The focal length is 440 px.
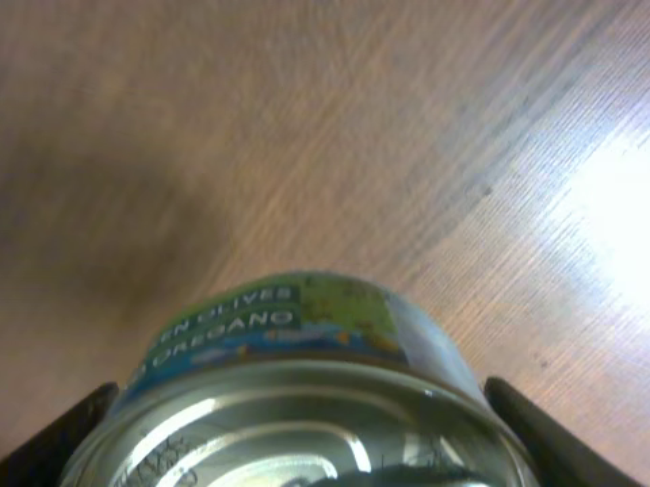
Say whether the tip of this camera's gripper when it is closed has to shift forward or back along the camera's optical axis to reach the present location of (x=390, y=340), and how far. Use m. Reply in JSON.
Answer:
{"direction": "back", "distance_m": 0.026}

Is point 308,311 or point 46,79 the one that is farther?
point 46,79

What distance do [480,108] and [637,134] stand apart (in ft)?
0.184

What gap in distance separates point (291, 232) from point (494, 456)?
112mm

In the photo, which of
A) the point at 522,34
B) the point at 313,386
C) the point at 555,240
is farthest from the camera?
the point at 555,240

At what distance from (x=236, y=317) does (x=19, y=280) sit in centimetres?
14.5

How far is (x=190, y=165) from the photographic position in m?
0.157

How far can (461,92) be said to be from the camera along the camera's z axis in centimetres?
15.0

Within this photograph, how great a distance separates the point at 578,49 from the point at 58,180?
0.613 feet

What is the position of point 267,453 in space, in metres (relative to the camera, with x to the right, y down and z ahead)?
(-0.008, 0.031, 0.064)

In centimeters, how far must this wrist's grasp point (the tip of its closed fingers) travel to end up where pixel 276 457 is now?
3.1

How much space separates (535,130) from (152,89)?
0.133 metres

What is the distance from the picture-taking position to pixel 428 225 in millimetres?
165

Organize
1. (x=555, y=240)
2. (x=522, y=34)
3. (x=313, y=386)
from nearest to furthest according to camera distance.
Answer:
(x=313, y=386)
(x=522, y=34)
(x=555, y=240)

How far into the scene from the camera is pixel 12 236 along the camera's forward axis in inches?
6.45

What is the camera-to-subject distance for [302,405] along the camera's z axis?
0.203 feet

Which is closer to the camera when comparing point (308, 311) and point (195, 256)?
point (308, 311)

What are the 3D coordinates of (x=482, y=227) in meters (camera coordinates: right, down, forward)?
(0.058, -0.006, 0.165)

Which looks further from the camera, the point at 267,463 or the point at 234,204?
the point at 234,204

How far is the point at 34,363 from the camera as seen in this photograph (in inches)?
7.13

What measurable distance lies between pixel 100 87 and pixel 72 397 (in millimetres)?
131

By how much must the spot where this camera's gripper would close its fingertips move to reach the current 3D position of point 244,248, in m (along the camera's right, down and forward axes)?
(-0.027, -0.033, 0.072)

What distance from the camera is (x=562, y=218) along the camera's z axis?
0.165 metres

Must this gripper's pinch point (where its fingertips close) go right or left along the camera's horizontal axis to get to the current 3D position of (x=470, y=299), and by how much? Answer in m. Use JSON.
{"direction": "right", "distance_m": 0.061}

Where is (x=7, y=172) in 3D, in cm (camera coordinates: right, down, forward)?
(-11.7, -2.6, 15.6)

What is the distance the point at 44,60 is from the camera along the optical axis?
0.145 meters

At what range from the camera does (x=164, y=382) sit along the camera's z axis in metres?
0.062
